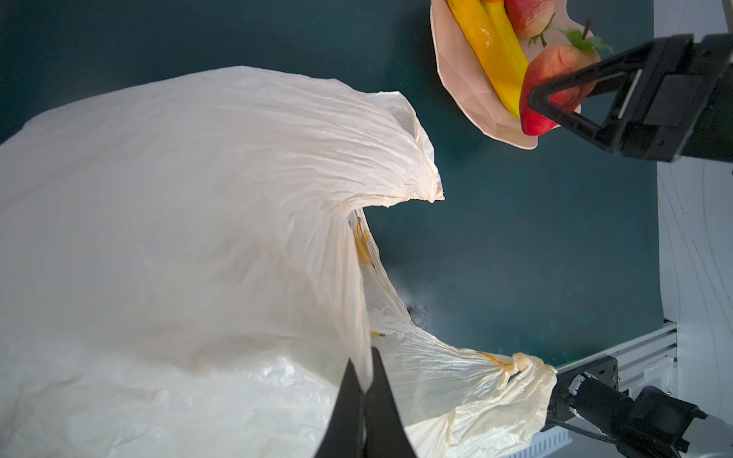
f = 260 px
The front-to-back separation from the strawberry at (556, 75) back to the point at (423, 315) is 0.136 m.
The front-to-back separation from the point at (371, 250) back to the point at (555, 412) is 0.102 m.
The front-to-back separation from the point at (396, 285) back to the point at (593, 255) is 0.112 m.
